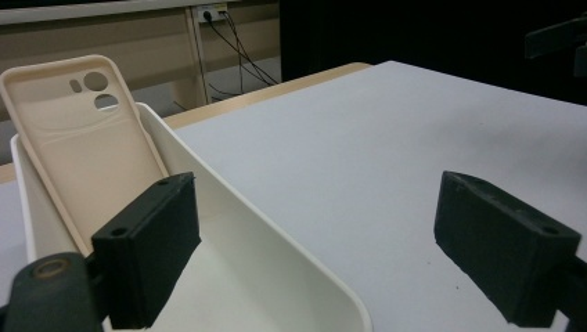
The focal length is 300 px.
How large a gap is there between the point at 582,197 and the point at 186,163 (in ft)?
1.29

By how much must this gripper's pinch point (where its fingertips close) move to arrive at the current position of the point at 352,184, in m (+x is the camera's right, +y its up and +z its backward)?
(0.055, -0.013, -0.212)

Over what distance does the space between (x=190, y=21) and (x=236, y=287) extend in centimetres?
156.5

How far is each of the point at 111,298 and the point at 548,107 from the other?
648mm

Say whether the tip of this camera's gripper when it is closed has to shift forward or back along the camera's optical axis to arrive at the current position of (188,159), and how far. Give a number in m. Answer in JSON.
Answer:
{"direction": "forward", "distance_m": 0.093}

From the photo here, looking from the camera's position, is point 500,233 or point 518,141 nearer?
point 500,233

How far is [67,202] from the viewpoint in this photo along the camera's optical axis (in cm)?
23.6

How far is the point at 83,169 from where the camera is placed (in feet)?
0.80

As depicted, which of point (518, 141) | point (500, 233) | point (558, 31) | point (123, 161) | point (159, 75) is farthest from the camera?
point (159, 75)

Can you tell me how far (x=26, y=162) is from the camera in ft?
0.70

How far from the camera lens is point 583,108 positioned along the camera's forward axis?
1.612ft

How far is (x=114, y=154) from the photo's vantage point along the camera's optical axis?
0.25m

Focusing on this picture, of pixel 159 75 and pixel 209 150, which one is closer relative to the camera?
pixel 209 150

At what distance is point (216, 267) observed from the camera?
0.23 m

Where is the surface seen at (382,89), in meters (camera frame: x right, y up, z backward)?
(0.171, 0.146, -0.569)

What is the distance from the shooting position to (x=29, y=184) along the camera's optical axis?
18.8 cm

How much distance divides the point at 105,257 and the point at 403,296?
20.8 cm

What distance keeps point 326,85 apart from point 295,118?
0.510 ft

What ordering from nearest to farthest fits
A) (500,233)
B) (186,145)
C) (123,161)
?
(500,233) → (186,145) → (123,161)

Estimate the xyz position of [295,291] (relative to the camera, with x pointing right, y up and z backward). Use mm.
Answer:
(1, -63, -152)

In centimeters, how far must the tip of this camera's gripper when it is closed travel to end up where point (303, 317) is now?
8.4

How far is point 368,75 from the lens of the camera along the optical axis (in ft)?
2.08

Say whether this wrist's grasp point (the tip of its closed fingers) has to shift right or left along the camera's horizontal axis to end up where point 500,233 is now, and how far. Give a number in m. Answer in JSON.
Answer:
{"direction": "right", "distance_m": 0.040}

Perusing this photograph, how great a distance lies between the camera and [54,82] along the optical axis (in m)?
0.24

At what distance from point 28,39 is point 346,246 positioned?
1489mm

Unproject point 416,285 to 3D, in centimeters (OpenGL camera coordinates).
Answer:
(9.2, -9.0, -22.4)

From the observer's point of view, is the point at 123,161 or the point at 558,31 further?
the point at 558,31
